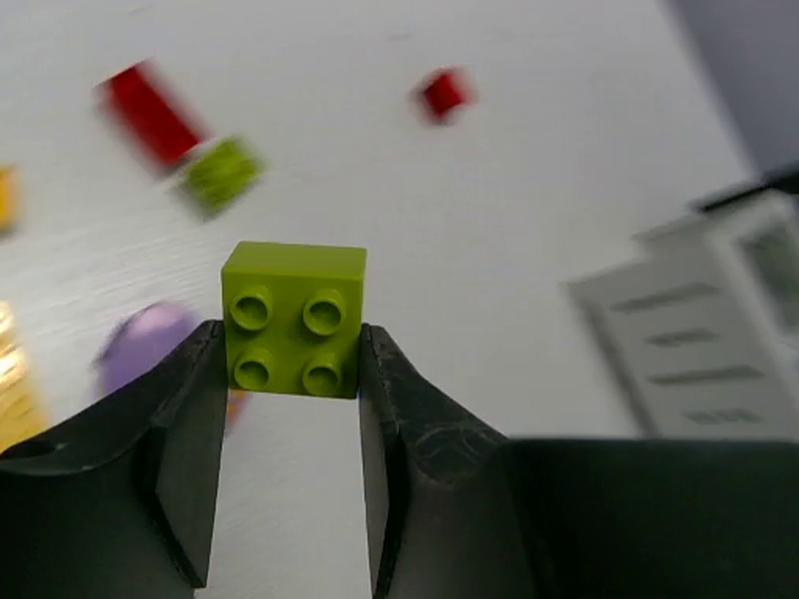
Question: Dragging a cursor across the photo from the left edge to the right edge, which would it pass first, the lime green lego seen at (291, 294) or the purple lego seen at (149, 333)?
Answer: The purple lego.

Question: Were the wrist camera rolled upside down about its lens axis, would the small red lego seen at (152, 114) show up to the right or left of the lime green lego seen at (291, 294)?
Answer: Right.

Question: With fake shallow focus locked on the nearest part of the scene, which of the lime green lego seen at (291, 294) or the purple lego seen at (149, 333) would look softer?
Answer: The purple lego.

